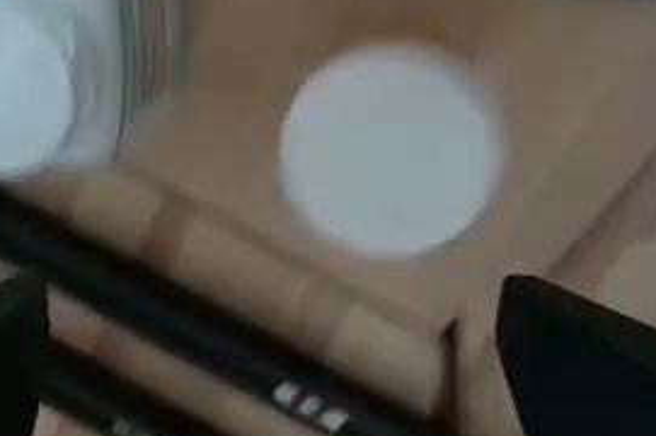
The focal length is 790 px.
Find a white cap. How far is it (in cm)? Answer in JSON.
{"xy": [393, 146], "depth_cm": 15.6}
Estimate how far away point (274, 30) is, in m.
0.223
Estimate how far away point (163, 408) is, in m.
0.327
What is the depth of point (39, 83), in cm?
15.5
